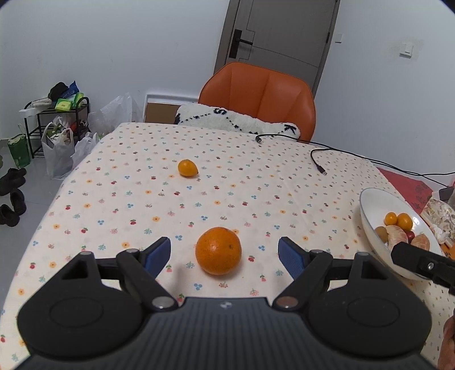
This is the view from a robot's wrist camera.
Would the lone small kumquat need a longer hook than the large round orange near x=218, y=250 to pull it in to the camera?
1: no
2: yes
2
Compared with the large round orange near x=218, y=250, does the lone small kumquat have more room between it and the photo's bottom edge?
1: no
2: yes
2
